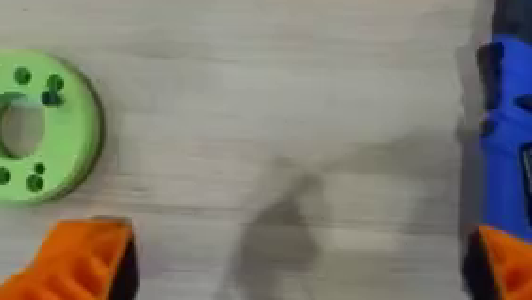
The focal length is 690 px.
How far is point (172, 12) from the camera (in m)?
0.402
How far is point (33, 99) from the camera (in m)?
0.388
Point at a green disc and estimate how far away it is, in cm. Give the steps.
Position in the image: (4, 78)
Endpoints: (19, 51), (19, 202)
Span in pixels = 202 - 51 = 151 px
Actual span ≈ 8.5 cm
Distance from the camera = focal length · actual span / span in pixels = 690 · 8.5 / 151 = 38.8 cm
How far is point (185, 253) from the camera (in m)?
0.404
